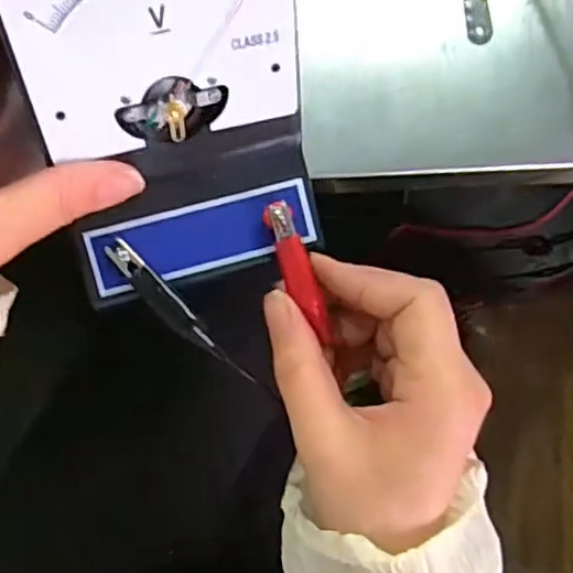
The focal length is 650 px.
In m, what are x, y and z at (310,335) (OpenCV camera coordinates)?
(0.008, 0.019, 0.251)

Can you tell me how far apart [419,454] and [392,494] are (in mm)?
18

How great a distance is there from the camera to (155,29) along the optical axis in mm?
214

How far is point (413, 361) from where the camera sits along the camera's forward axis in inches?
9.27

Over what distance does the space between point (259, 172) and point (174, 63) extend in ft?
0.180

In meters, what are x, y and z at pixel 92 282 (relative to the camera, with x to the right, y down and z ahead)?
(-0.075, -0.001, 0.247)

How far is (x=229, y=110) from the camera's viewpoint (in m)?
0.241

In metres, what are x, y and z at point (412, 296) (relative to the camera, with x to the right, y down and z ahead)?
(0.045, 0.004, 0.239)

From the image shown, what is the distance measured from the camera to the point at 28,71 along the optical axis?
207mm

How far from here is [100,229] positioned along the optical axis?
248 millimetres

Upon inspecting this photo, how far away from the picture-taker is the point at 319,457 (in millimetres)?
243

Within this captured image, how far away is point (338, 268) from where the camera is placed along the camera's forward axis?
25.3 cm

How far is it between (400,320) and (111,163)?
119mm

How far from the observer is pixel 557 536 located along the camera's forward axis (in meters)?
0.471

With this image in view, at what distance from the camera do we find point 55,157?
0.228 metres
